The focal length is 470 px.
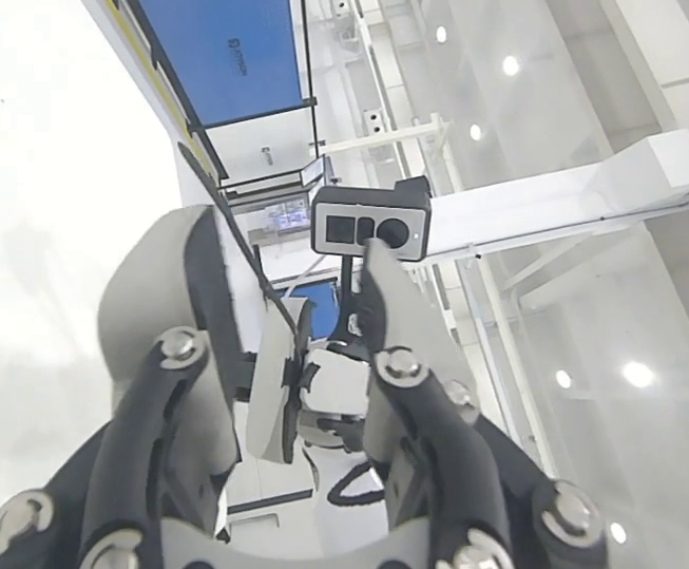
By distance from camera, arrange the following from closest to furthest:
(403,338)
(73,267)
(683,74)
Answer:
(403,338) → (73,267) → (683,74)

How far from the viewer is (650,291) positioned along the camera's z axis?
3.682 m

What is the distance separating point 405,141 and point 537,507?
206.40 inches

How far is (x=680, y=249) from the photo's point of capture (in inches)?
130.74

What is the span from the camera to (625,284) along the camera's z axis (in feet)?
12.747

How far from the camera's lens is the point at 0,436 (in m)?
0.250

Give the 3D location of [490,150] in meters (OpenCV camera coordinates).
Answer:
(1.424, -1.383, 4.732)

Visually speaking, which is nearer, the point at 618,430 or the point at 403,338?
the point at 403,338

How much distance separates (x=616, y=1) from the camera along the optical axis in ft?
9.717

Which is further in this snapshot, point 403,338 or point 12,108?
point 12,108

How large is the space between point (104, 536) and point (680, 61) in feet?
12.184

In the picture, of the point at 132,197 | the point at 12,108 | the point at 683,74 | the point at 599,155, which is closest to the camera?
the point at 12,108

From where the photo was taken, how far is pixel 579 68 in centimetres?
374.0

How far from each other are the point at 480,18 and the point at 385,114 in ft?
4.134

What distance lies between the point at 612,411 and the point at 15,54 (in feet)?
15.666

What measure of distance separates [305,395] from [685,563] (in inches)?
188.49

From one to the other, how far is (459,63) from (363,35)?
3.513 ft

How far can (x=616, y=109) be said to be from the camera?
3.557m

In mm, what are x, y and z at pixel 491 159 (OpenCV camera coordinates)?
(1425, -1281, 4718)

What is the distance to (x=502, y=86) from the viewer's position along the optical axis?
171.19 inches

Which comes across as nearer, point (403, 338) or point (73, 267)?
point (403, 338)

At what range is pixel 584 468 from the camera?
15.450 ft

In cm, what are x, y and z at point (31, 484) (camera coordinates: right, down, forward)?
(-18.6, 11.5, 27.2)
